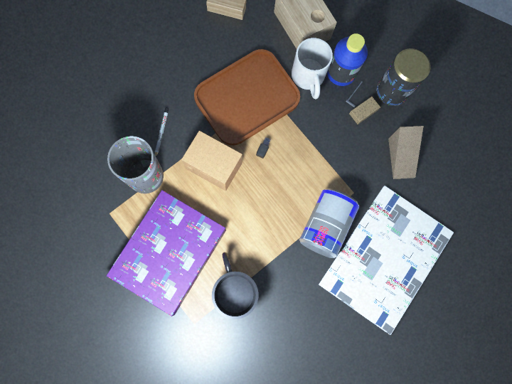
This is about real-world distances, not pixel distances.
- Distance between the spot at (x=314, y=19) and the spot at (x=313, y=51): 6 centimetres
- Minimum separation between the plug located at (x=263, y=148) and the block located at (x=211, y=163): 3 centimetres
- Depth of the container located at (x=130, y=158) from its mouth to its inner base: 13 centimetres
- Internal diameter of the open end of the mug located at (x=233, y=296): 7 centimetres
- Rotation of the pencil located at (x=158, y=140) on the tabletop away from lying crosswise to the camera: 79°
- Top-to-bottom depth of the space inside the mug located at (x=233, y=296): 9 centimetres
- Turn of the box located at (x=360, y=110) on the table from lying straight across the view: 36°
